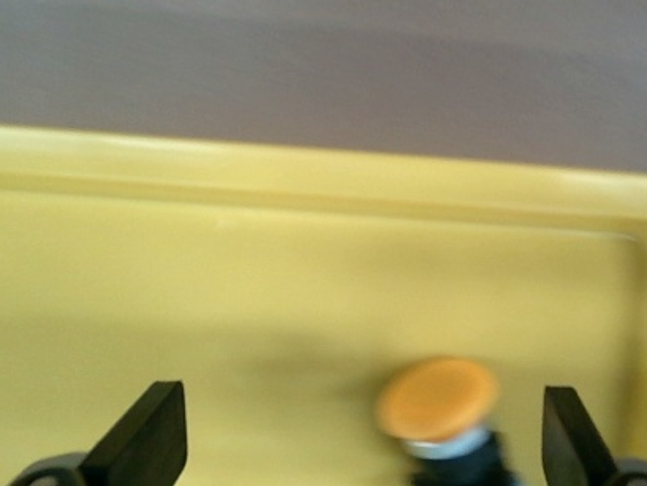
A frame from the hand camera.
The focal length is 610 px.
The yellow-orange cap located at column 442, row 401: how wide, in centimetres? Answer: 4.1 cm.
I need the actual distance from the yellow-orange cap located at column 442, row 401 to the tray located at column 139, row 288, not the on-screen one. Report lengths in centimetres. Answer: 11.1 cm.
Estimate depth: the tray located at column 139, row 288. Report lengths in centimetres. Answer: 21.3 cm.
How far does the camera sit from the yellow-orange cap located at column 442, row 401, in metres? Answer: 0.202 m.
